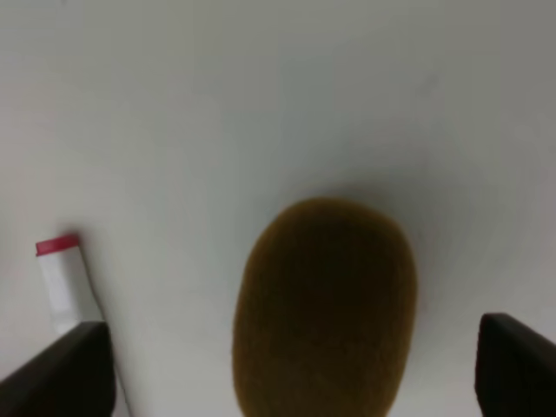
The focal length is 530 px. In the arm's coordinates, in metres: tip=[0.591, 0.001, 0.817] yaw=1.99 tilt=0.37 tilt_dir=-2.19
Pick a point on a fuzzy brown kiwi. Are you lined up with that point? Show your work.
Fuzzy brown kiwi: at (323, 326)
Going straight down, the gripper lands at: (323, 268)
Gap right in the image ~ 0.002 m
Gap up in the image ~ -0.014 m
Image right, in the arm's axes = (cos(yaw), sin(yaw)) = (cos(1.99), sin(1.99)) = (-0.407, 0.913)
Image up, in the arm's axes = (-sin(yaw), cos(yaw)) = (-0.913, -0.407)
Move = gap right * image right + gap up * image up = 0.002 * (-0.407, 0.913) + (-0.014) * (-0.913, -0.407) = (0.012, 0.008) m
Target = tip + move = (0.591, 0.001) + (0.012, 0.008) = (0.603, 0.009) m
Length of the move = sqrt(0.012**2 + 0.008**2) = 0.014 m
Lined up (within 0.02 m)? 0.014 < 0.02, so yes
